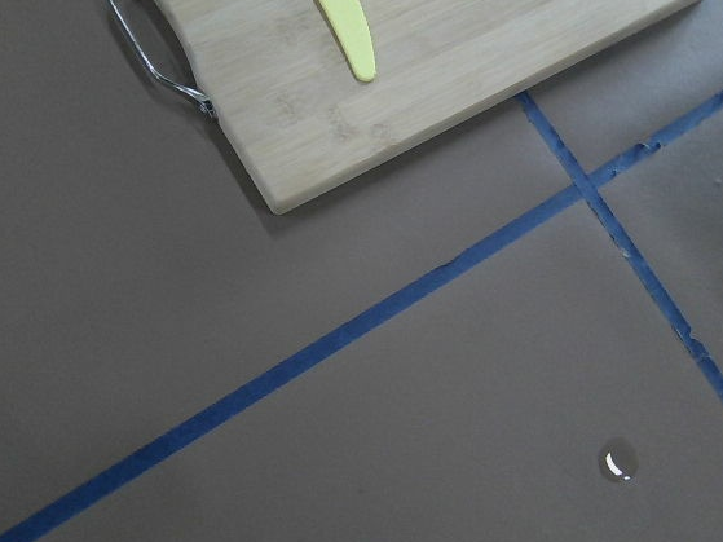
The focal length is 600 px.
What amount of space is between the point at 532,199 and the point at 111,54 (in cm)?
24.0

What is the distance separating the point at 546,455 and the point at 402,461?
0.075 m

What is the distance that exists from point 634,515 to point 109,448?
0.856ft

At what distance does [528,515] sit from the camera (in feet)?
0.977

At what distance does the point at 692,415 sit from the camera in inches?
12.80

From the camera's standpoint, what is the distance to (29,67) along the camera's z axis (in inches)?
12.16

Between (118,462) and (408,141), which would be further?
(408,141)

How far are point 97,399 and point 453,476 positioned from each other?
17.3cm

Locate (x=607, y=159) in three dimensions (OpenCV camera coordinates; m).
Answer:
(0.145, -0.066, 0.354)

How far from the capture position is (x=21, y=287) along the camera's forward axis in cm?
28.4

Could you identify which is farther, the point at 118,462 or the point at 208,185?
the point at 208,185

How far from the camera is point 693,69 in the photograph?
1.249 feet

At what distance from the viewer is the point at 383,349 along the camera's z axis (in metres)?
0.305

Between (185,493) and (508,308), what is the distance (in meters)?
0.185

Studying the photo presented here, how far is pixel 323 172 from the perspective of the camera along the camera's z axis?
1.000 ft

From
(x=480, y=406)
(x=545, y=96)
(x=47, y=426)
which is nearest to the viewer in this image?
(x=47, y=426)

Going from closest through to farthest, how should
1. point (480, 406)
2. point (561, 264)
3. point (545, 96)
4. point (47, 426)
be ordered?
point (47, 426), point (480, 406), point (561, 264), point (545, 96)

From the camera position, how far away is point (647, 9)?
364mm

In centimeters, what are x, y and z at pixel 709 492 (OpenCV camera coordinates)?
(18.6, 11.8, 31.7)

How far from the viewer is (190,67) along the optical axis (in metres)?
0.323

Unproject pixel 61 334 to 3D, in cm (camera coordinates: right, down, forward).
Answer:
(-14.0, 3.0, 28.2)

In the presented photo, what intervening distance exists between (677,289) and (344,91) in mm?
218

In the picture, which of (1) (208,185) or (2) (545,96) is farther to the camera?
(2) (545,96)
